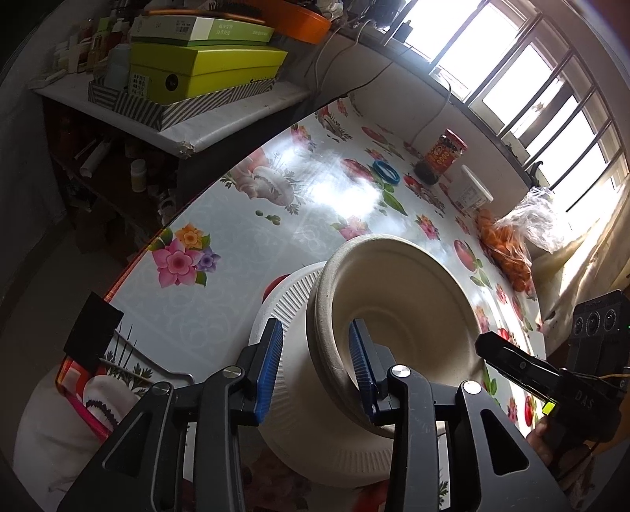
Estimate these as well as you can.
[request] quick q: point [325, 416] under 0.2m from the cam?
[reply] Yes
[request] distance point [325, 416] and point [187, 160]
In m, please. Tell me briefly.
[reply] Point [187, 160] lies at a distance from point [325, 416] of about 0.338m.
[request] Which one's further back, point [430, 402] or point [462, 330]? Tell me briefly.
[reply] Depth comparison of point [430, 402] and point [462, 330]: the farther is point [462, 330].
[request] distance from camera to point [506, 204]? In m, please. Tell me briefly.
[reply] Point [506, 204] lies at roughly 0.592m from the camera.
